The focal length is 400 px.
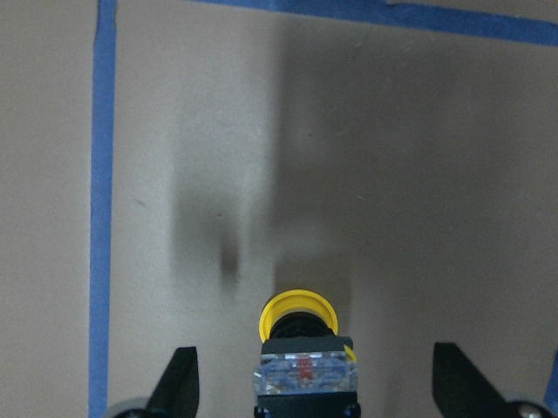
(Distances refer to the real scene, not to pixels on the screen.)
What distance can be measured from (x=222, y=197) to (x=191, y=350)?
0.077 m

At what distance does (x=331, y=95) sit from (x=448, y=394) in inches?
5.09

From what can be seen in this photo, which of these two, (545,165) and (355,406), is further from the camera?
(545,165)

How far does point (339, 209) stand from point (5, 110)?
16.2cm

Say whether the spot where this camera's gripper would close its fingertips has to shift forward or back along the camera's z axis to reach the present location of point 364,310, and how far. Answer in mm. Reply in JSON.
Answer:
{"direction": "forward", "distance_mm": 47}

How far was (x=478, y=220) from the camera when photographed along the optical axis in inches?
7.79

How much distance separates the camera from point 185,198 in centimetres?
19.5

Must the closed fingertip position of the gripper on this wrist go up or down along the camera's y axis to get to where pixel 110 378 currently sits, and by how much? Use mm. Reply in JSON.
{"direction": "down", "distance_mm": 32}

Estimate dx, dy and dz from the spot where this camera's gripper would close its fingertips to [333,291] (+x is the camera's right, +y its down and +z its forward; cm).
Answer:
(1.4, -1.7, 4.5)

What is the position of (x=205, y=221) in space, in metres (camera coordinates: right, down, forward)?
(-0.037, 0.005, 0.197)

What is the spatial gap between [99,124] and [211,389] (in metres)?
0.147

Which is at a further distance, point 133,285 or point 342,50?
point 133,285

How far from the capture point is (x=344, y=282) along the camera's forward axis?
8.03 inches

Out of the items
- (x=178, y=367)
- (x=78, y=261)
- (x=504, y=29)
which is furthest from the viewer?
(x=78, y=261)

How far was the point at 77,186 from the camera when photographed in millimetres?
193

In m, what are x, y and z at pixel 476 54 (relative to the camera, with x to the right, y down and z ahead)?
(0.088, -0.071, 0.182)

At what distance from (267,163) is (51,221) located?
0.109 m

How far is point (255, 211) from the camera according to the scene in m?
0.196

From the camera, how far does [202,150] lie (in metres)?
0.190

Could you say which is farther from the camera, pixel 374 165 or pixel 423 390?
pixel 423 390

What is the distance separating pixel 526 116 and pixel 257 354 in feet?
0.577

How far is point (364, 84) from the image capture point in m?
0.184

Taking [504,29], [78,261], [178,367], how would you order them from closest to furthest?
[178,367] → [504,29] → [78,261]

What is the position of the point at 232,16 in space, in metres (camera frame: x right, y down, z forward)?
(-0.022, -0.085, 0.178)

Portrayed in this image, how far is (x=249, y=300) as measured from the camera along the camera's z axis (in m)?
0.206

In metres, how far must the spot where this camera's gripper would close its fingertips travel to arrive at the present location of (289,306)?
0.038

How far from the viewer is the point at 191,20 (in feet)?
0.585
